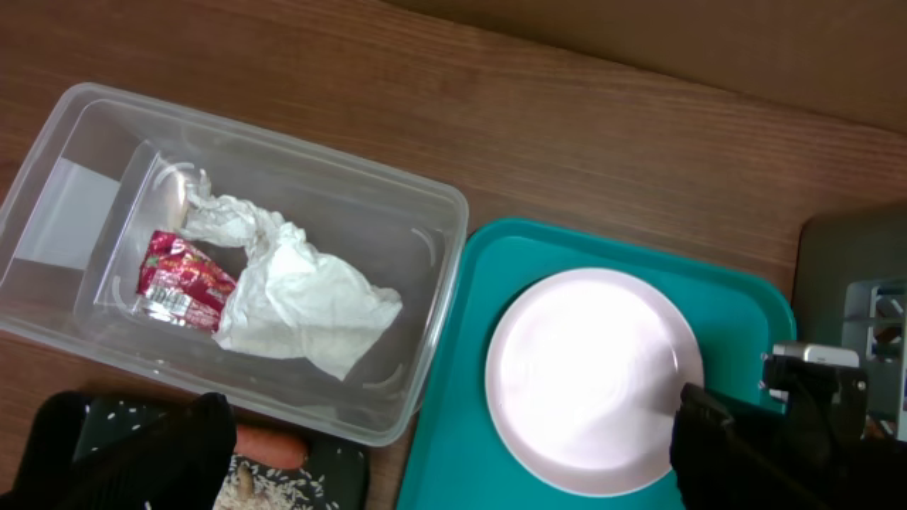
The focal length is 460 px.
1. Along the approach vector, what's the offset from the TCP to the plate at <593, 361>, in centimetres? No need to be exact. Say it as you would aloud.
Twenty-five centimetres
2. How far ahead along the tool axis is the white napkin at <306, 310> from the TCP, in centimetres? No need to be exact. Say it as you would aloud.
Twenty-five centimetres
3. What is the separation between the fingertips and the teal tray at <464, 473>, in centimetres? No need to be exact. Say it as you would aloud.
Thirty-three centimetres
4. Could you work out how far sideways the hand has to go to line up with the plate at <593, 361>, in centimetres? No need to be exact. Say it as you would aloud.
Right twelve centimetres
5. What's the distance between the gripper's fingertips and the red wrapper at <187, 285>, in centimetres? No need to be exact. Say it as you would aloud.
Thirty-six centimetres
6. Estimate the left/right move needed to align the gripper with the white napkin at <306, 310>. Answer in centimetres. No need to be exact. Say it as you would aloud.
Left twelve centimetres
